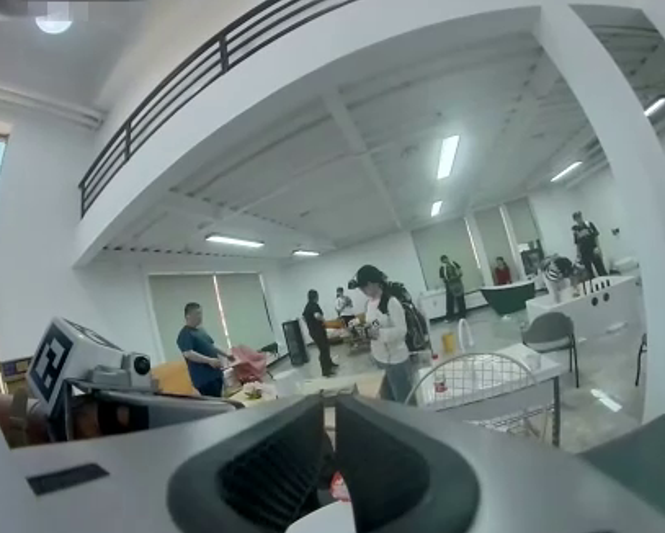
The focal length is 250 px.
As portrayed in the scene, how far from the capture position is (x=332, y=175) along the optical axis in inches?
117.43

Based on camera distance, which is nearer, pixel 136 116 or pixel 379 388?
pixel 379 388

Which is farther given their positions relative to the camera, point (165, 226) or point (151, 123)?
point (165, 226)

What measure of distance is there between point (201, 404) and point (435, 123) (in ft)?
9.613

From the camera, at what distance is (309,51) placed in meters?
1.190

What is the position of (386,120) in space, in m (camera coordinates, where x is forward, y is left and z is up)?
(2.128, -0.508, 1.395)

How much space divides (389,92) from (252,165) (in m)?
1.454

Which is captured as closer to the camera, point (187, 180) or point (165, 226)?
point (187, 180)

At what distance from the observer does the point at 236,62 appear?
1.592 metres

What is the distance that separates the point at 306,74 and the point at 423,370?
6.211 feet

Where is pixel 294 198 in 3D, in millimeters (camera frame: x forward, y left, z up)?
(3359, 524, 950)

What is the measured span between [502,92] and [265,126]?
2274 mm

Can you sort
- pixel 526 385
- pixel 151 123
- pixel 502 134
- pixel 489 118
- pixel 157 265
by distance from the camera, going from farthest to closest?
pixel 157 265, pixel 502 134, pixel 489 118, pixel 151 123, pixel 526 385

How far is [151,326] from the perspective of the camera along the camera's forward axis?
3.330 m

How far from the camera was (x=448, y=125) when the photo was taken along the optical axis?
229.4 cm

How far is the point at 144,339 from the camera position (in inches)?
124.09

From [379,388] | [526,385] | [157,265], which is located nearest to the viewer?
[526,385]

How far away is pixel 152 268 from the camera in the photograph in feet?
11.882

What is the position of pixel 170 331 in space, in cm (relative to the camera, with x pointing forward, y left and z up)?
(366.3, 275.1, -107.7)

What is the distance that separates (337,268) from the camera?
5.361 metres

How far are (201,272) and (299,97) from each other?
13.908 feet

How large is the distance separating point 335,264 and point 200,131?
412.7cm

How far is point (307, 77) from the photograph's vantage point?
1213mm
